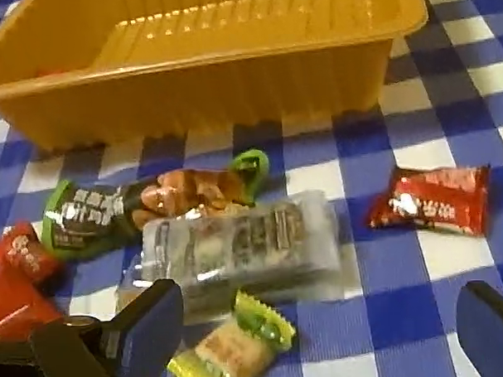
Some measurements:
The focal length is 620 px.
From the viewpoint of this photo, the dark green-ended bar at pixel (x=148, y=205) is 27.8 cm away.
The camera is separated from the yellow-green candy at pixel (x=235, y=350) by 22.2 cm.
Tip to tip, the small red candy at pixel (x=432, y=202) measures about 4.7 cm.
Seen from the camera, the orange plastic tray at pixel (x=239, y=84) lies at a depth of 31.9 cm.
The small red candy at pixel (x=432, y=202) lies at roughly 26.4 cm from the camera.
